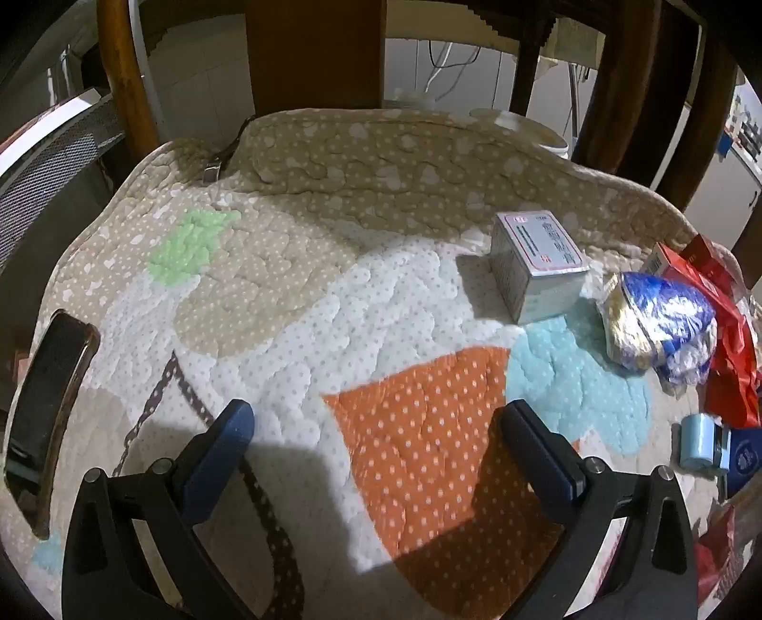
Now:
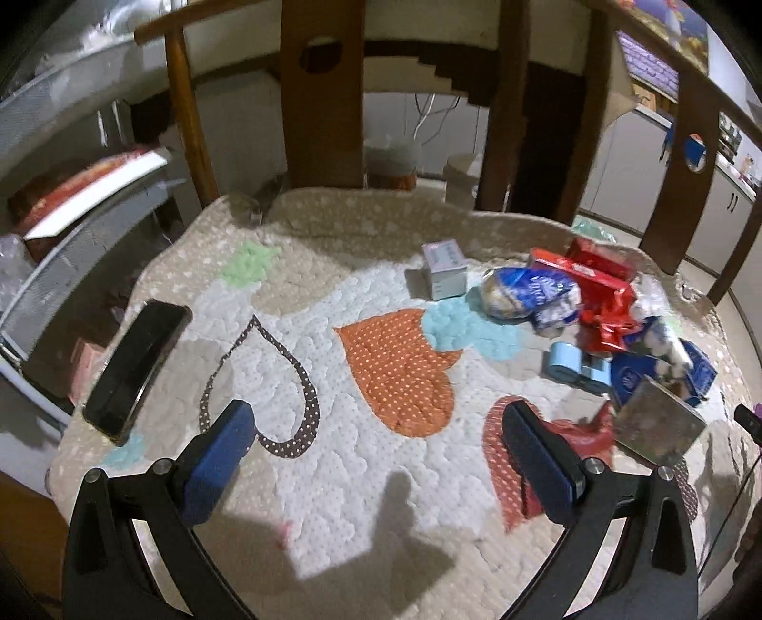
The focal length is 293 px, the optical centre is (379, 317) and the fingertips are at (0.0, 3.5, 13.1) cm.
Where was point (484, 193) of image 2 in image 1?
[592, 142]
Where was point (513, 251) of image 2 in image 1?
[616, 238]
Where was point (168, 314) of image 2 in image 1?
[70, 338]
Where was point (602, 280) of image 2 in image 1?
[725, 304]
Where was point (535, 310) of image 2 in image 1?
[672, 353]
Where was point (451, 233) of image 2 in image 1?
[536, 198]
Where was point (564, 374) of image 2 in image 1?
[695, 464]
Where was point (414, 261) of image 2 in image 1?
[471, 239]
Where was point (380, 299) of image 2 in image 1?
[417, 319]
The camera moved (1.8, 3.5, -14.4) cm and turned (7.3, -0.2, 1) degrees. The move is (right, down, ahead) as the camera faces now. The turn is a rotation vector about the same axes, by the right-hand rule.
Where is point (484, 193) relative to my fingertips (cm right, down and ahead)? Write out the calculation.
In image 1: (592, 142)
Lens distortion: too large to triangulate
Depth by eye ≈ 26.7 cm
Right of the camera ≈ 10.8 cm
Down from the camera ≈ -12.7 cm
From the fingertips = (right, down, depth) - fingertips = (10.8, -12.7, 26.7) - (0.0, 3.5, 13.1) = (10.8, -16.2, 13.6) cm
Would closing now pinch that exact spot? no
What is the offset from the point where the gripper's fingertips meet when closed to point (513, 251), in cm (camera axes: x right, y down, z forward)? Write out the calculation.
In image 1: (616, 238)
Lens distortion: too large to triangulate
Depth by eye ≈ 30.2 cm
Right of the camera ≈ 15.2 cm
Down from the camera ≈ -7.5 cm
From the fingertips = (right, down, depth) - fingertips = (15.2, -7.5, 30.2) - (0.0, 3.5, 13.1) = (15.2, -11.0, 17.1) cm
Would closing now pinch that exact spot? no
